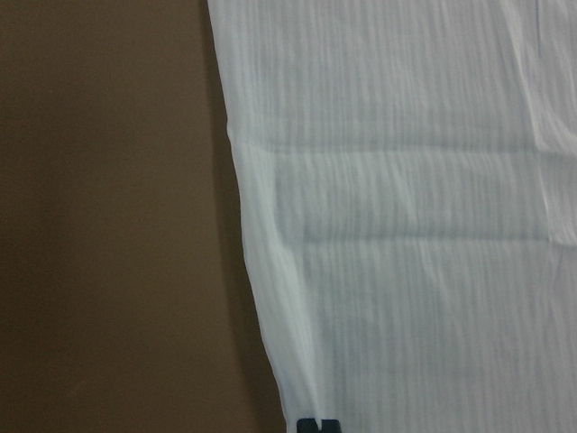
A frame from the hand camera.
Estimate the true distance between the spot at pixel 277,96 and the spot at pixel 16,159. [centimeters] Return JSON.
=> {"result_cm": 11.4}
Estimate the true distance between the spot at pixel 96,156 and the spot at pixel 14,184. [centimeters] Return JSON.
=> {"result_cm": 3.4}
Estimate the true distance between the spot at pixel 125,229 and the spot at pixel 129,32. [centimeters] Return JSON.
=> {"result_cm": 9.1}
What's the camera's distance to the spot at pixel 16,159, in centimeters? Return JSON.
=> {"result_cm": 17.6}
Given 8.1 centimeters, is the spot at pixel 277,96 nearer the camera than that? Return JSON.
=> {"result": false}
